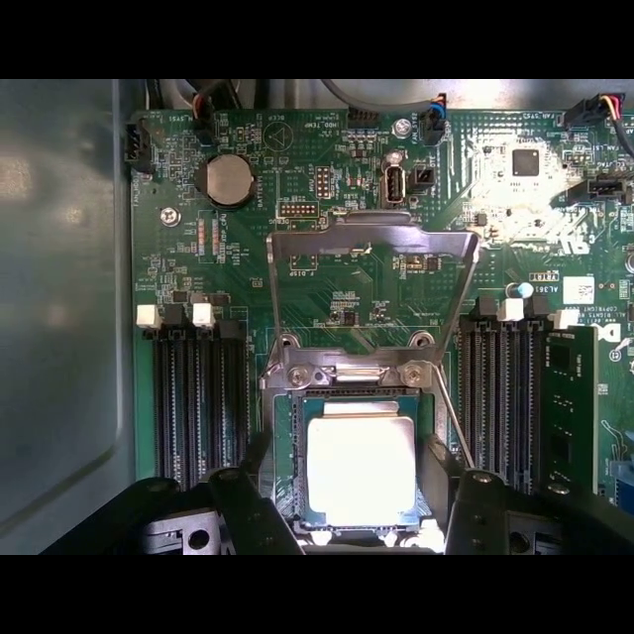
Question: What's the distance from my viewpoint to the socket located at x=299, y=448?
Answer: It's roughly 15.7 centimeters from the lens.

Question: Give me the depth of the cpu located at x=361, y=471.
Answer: The camera is 15.3 centimeters from the cpu located at x=361, y=471.

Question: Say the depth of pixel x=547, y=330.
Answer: Depth: 15.1 centimeters.

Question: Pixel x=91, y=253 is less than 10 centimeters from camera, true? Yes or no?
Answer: no

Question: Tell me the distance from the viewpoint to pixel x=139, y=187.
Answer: About 15.8 centimeters from the camera.

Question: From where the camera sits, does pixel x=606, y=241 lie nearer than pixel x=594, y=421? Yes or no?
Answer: no

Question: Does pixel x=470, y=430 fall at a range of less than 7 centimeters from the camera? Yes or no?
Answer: no

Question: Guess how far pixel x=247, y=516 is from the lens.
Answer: 8.3 centimeters, roughly.

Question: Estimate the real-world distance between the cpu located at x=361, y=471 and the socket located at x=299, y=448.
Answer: It's about 2.6 centimeters.

